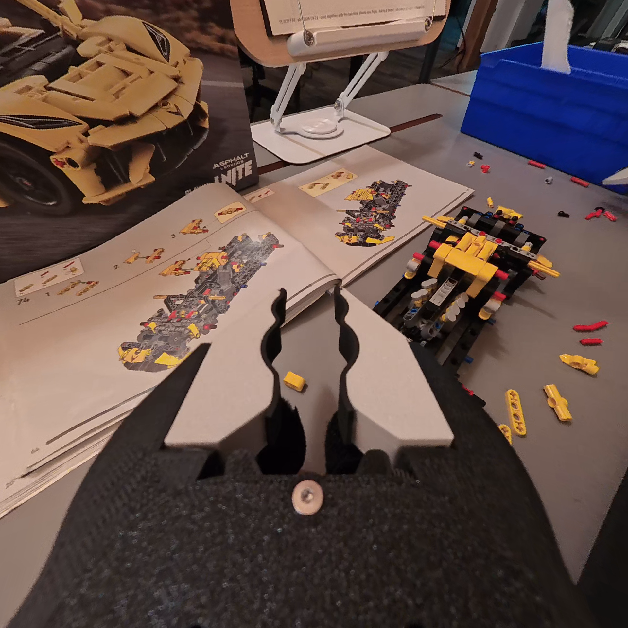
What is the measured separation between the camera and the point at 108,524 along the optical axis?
49mm

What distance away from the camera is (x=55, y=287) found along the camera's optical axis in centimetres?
24.2

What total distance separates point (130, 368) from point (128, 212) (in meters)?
0.176

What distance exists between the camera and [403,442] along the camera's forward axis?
0.063 meters

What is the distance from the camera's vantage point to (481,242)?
0.194m

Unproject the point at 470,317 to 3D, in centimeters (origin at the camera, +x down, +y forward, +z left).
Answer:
(0.3, 22.4, -13.3)

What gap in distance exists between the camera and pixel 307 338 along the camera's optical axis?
8.65 inches

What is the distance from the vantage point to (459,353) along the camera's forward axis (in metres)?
0.185

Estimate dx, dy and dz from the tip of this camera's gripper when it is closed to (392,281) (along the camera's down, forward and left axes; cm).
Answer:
(-1.7, 10.7, -7.8)

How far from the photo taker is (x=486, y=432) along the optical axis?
0.065 m

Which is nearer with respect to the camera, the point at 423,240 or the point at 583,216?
the point at 423,240

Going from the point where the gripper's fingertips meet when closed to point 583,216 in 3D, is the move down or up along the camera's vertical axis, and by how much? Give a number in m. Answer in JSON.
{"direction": "up", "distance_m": 0.109}

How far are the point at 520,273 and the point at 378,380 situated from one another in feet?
0.744

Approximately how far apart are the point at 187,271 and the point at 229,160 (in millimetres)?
158

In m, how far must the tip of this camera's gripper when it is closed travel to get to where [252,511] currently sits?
0.117

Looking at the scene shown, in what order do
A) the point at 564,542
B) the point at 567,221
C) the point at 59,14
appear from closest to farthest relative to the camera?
the point at 564,542
the point at 59,14
the point at 567,221

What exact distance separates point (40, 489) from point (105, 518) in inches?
6.80

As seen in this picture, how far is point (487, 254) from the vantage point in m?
0.188

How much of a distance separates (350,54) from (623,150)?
37.2 cm

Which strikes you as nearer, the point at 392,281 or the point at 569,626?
the point at 569,626

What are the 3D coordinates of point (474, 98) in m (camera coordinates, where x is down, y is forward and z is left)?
(-0.358, 0.438, -0.267)

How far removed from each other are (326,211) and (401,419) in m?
0.294

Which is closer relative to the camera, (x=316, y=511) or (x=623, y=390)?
(x=316, y=511)

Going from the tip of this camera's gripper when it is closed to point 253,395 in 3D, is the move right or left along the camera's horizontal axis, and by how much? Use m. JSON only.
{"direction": "left", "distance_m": 0.017}

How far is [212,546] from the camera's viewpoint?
0.143 feet

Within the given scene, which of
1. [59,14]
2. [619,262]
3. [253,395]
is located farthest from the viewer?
[619,262]

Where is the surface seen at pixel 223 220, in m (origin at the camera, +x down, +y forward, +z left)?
(-0.097, 0.275, 0.094)
